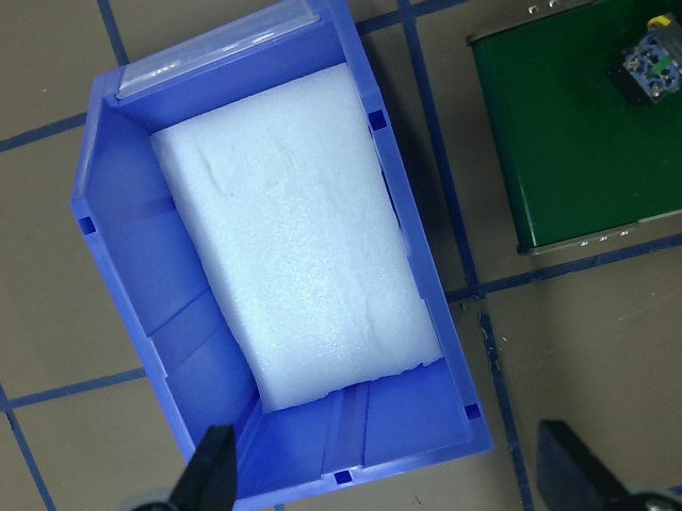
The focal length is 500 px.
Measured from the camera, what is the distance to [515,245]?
42.6cm

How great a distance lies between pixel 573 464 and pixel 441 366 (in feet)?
1.00

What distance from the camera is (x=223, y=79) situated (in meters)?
0.37

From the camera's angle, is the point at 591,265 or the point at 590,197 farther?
the point at 591,265

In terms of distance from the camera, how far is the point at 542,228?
1.165ft

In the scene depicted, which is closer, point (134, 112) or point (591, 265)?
point (134, 112)

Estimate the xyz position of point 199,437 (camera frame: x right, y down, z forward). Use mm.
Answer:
(-107, 129, 354)

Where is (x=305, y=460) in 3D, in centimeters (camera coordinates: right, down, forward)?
(-3.2, 14.8, 36.1)

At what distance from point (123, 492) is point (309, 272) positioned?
328 mm

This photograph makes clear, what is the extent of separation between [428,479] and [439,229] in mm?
251

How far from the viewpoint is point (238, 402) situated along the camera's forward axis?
0.42 meters

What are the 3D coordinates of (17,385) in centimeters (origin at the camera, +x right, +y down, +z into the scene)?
(-33.5, 13.0, 49.8)

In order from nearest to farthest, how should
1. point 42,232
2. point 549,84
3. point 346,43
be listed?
point 346,43 → point 549,84 → point 42,232

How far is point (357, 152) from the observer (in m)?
0.40

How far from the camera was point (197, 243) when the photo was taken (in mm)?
423

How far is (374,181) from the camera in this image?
0.40 metres

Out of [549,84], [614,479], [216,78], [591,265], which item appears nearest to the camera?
[614,479]

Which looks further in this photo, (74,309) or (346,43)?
(74,309)

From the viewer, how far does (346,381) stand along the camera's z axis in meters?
0.44

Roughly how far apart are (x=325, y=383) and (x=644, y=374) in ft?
0.94

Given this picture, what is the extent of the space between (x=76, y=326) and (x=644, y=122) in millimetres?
507

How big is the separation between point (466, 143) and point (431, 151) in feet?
0.10

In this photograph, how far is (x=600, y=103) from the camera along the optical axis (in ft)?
1.09
